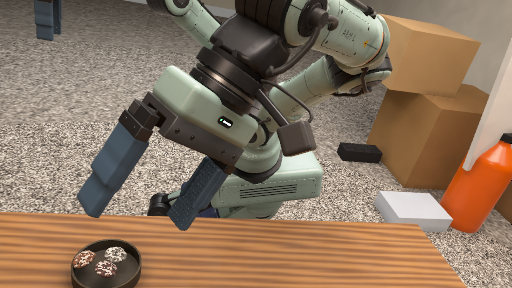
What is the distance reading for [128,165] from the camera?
287mm

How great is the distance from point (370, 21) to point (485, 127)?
1.83 metres

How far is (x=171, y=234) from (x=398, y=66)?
6.630 ft

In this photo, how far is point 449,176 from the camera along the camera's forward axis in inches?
99.96

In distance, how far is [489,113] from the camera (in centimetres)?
188.3

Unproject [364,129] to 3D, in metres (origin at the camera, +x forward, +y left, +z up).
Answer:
(3.255, -0.957, 0.128)

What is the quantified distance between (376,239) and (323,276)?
0.18m

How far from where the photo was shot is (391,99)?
2727 mm

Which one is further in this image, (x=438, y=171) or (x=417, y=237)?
(x=438, y=171)

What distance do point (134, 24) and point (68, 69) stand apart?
1834 mm

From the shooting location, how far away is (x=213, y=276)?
0.61 m

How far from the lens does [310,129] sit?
295 millimetres

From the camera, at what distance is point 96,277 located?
56.0cm

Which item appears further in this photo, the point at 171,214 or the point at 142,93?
the point at 142,93

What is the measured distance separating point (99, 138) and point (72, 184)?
480mm

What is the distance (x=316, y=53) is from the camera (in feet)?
17.34

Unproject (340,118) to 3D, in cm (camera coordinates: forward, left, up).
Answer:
(336.5, -77.0, 23.2)

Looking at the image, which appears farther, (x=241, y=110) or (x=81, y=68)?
(x=81, y=68)

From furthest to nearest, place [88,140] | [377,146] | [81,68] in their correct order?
[81,68], [377,146], [88,140]

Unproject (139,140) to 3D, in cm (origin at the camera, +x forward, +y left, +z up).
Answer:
(28.2, 8.9, 0.3)

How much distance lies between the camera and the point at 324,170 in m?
2.51

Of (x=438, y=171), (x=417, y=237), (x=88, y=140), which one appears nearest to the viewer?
(x=417, y=237)

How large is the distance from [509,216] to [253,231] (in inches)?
93.84
